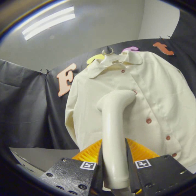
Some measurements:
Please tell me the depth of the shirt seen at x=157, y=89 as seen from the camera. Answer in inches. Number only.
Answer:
9
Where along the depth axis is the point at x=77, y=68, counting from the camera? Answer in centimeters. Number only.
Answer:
82
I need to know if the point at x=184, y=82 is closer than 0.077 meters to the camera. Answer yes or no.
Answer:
no
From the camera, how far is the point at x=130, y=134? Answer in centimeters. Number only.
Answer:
20
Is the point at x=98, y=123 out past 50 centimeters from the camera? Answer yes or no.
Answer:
no
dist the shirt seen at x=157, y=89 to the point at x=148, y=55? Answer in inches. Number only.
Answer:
8
